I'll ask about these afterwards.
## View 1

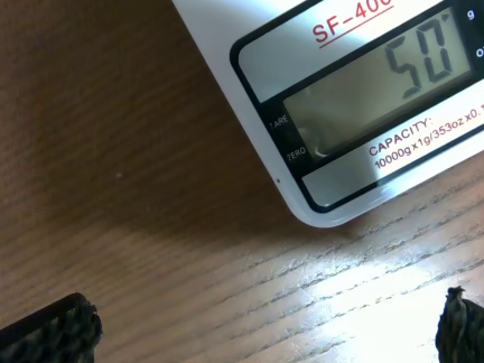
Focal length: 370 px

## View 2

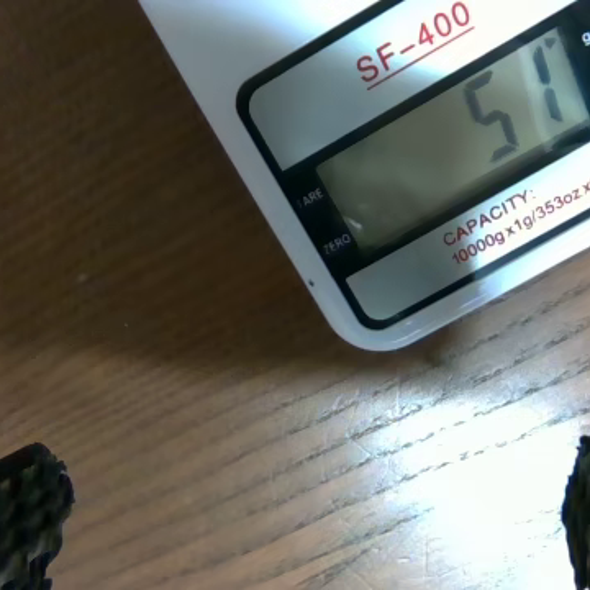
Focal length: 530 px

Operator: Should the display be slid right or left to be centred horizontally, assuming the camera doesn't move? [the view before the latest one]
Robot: left
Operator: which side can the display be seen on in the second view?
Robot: right
